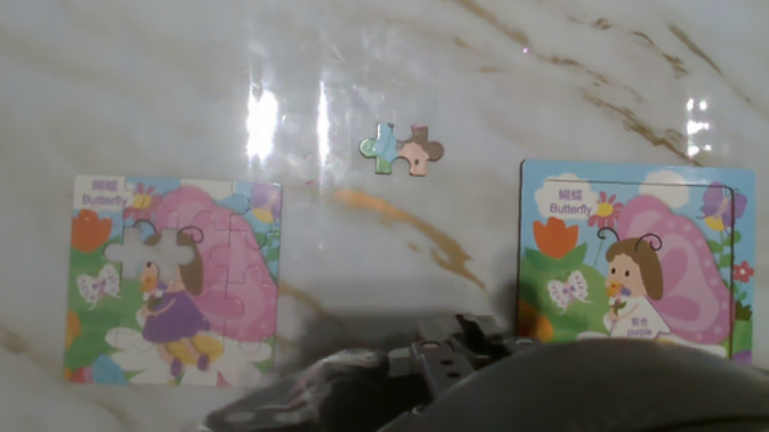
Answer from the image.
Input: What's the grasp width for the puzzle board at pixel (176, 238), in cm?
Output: For the puzzle board at pixel (176, 238), the width is 12.0 cm.
